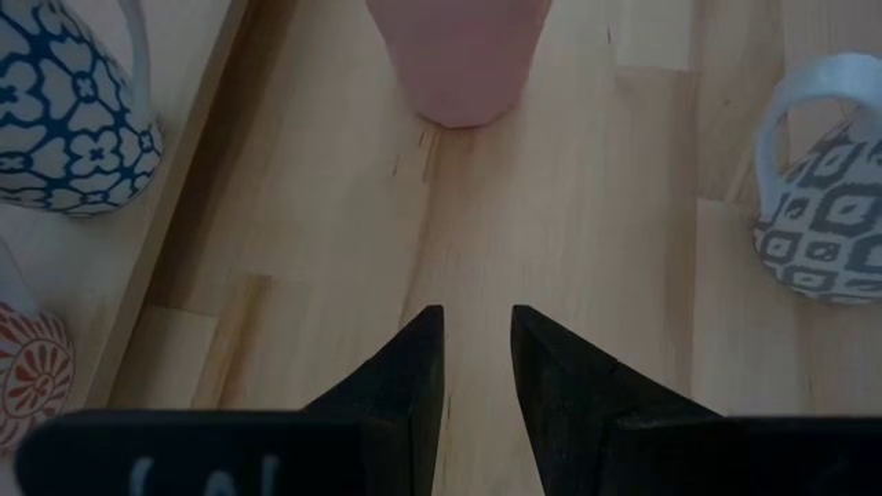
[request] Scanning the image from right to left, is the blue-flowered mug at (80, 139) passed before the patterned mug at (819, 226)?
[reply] No.
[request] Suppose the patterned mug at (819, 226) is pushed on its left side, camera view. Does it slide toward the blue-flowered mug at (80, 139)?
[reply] No.
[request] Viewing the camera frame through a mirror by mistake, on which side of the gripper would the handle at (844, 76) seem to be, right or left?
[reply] Left.
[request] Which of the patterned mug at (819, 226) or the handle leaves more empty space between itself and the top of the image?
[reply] The patterned mug.
